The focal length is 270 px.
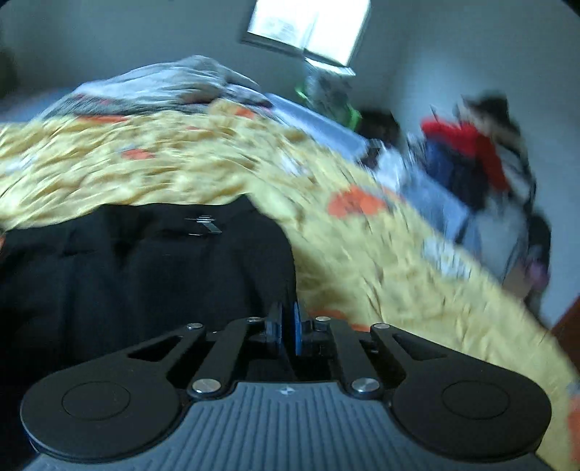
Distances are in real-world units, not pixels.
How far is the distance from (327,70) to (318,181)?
1895 millimetres

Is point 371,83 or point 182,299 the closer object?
point 182,299

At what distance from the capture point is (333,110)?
2.00 m

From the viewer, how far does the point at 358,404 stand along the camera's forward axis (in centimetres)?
4.9

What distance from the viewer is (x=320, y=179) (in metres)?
0.50

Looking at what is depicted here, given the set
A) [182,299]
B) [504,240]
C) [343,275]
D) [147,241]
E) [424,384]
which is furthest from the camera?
[504,240]

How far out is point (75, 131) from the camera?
0.40 m

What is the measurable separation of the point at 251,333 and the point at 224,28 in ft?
7.32

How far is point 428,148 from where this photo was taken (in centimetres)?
147.0

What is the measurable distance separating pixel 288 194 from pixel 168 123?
1.174ft

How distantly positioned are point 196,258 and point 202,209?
0.269ft

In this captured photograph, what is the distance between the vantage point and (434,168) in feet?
4.52

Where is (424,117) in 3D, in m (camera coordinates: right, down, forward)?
(1.295, -1.197, 2.130)

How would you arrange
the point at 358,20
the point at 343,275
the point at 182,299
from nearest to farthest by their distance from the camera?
the point at 182,299
the point at 343,275
the point at 358,20

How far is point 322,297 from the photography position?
0.836 ft

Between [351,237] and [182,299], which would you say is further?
[351,237]

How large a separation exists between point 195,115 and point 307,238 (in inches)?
20.91

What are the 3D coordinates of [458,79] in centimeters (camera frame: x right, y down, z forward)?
(151.9, -146.9, 172.3)

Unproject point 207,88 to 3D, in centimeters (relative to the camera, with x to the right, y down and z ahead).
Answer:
(-32.2, -63.0, 93.0)

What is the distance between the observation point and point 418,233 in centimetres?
44.4

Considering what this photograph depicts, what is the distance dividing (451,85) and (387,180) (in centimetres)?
204.0

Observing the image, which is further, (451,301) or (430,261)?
(430,261)

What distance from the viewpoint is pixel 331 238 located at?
0.35m
